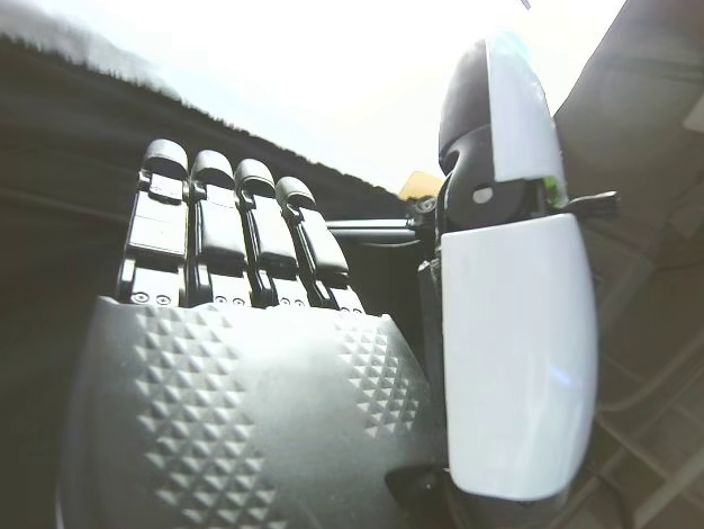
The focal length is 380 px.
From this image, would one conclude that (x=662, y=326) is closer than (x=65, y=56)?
No

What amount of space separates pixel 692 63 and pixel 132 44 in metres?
2.229

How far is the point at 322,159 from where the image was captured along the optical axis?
51.6 cm

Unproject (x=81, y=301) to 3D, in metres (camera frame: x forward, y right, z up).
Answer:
(0.528, -0.381, -0.052)

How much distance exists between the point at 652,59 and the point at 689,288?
3.694 feet

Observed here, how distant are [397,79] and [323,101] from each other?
10.0 centimetres

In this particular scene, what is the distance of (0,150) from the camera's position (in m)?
0.478

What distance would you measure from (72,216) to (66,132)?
110 millimetres

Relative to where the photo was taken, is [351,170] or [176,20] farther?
[351,170]

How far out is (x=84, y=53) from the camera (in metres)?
0.385

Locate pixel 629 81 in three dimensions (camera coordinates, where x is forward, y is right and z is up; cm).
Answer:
(176.7, 132.5, 87.6)

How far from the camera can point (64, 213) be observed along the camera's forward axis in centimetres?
51.9

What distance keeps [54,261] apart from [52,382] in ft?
0.530

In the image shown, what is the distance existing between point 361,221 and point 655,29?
204.1 cm

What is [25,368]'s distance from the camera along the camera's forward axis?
470 millimetres

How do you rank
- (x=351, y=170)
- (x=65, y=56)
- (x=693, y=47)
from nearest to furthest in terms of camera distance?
(x=65, y=56)
(x=351, y=170)
(x=693, y=47)

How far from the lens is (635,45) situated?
1.715 m

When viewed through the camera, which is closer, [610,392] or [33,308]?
[33,308]

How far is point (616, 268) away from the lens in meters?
1.941

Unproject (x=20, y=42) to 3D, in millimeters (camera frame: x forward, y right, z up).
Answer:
(365, -315, 212)

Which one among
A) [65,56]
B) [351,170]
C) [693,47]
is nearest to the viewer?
[65,56]

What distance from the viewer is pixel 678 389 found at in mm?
1775

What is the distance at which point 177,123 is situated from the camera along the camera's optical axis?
0.455 m
